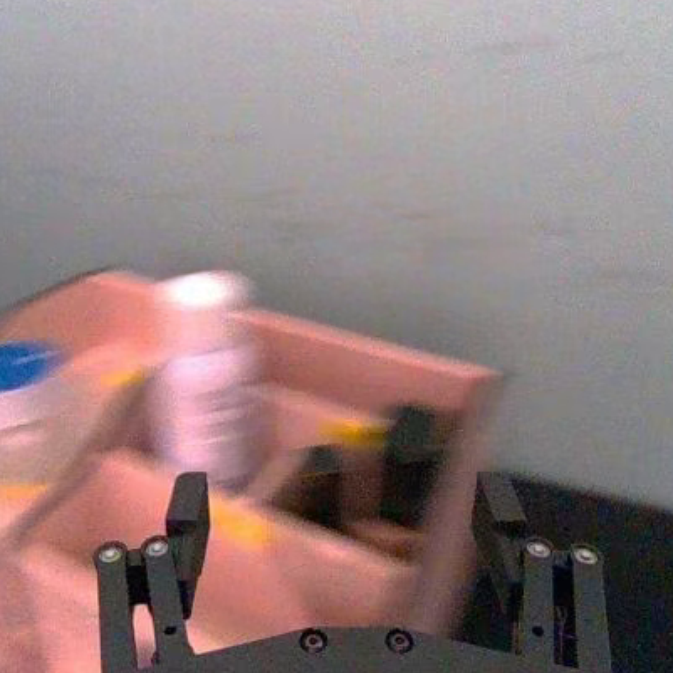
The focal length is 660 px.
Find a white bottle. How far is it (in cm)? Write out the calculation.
Position in the image: (208, 430)
Edge pixels: (208, 272), (208, 479)
Span in pixels = 479 - 272 = 207 px
True span ≈ 9.9 cm
Depth = focal length × true span / span in pixels = 660 × 9.9 / 207 = 31.6 cm
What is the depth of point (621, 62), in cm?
35.1
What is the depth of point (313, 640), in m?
0.104
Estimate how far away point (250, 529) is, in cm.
28.8
